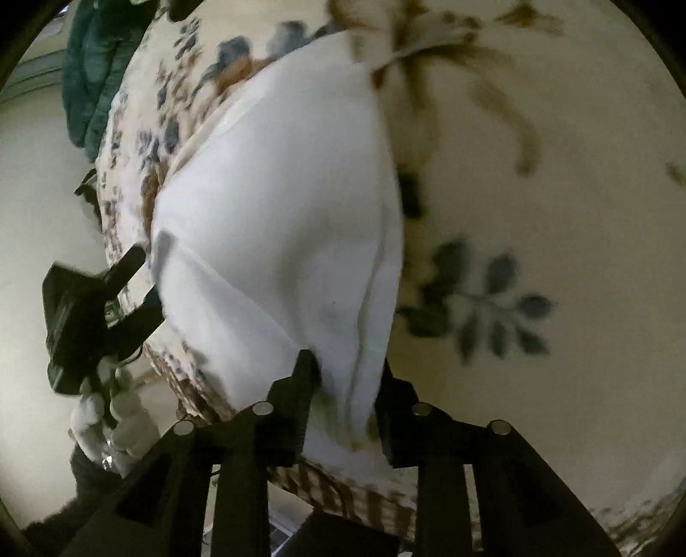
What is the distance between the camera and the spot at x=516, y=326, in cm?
10.1 cm or so.
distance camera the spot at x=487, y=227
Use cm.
It's 9.9 cm away.
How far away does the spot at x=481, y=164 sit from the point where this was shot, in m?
The depth is 0.092 m.
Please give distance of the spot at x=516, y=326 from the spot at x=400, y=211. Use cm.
Roughly 7.6 cm in a straight line.
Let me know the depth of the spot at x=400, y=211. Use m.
Depth: 0.115 m.
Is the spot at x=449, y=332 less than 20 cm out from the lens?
yes
